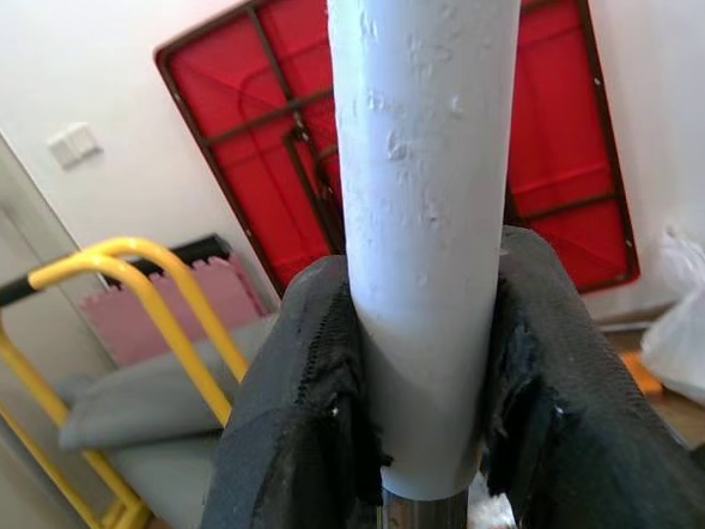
Distance from camera to the spot at pixel x=85, y=433 minus distance to the spot at pixel x=365, y=233: what is it? Answer in a sentence. -> The spot at pixel x=85, y=433 is farther from the camera than the spot at pixel x=365, y=233 by 1.027 m.
what depth is the spot at pixel x=242, y=92 at
Answer in a sentence. -> From the viewpoint of this photo, the spot at pixel x=242, y=92 is 1.005 m away.
ok so the spot at pixel x=245, y=208 and the broom at x=424, y=210, which one is further away from the camera in this shot
Answer in a sentence. -> In terms of distance to the camera, between the spot at pixel x=245, y=208 and the broom at x=424, y=210 the larger belongs to the spot at pixel x=245, y=208.
